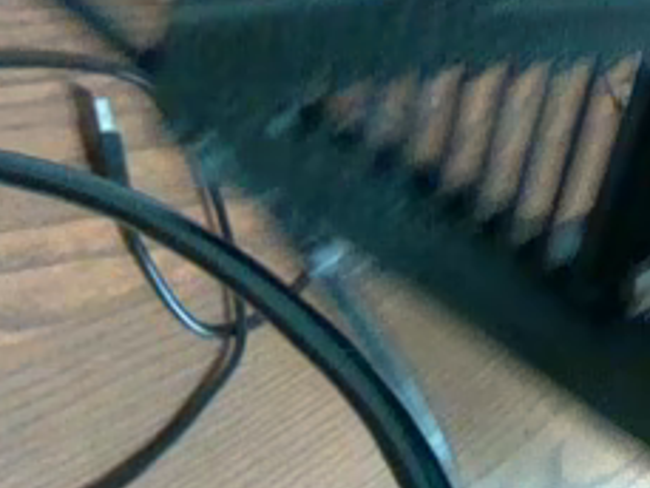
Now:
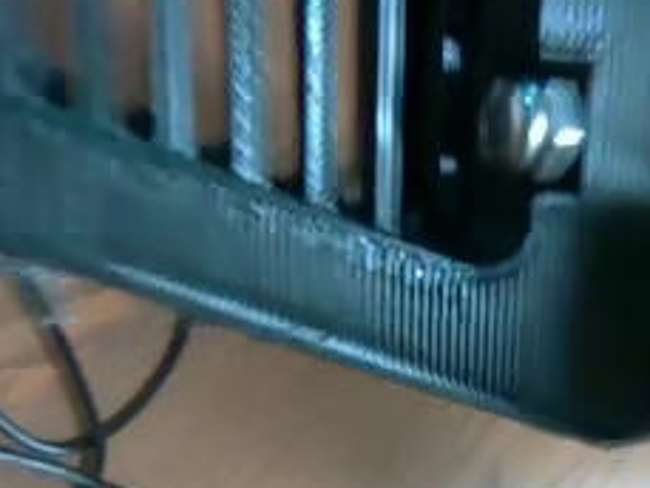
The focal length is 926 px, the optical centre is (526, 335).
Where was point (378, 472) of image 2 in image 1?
[462, 425]
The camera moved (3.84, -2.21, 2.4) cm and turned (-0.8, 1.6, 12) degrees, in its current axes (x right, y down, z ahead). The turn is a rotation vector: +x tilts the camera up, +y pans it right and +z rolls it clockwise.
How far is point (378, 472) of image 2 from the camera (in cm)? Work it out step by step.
In image 1: (462, 425)
Lens distortion: small
Without the rotation = (462, 425) rotated by (0.8, -1.6, -12) degrees = (455, 426)
Disparity in x = 455 - 378 = 77 px
Pixels from centre = 455 - 526 = -71 px
Depth = (focal length * move right - pixels from centre * move ahead) / disparity = (926 * 3.84 - (-71) * 2.4) / 77 = (3555.84 - (-170.4)) / 77 = 3726.24 / 77 = 48.4 cm
